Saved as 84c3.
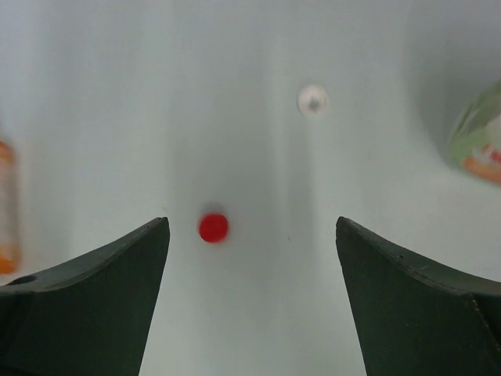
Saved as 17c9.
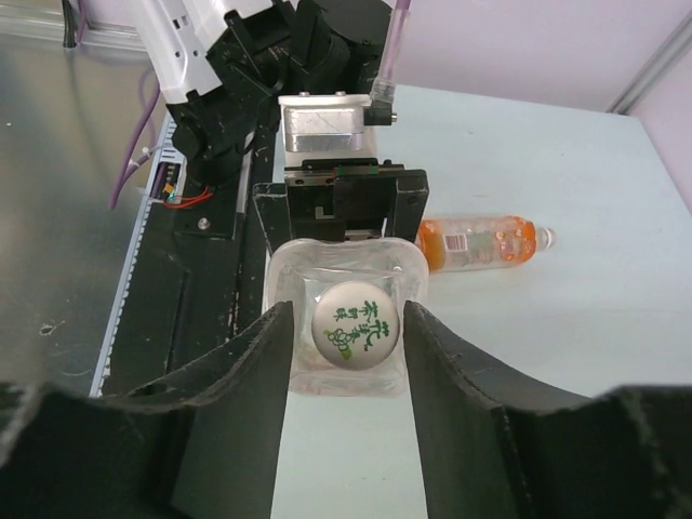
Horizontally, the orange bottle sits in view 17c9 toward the right.
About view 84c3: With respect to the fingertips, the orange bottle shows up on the left side of the frame.
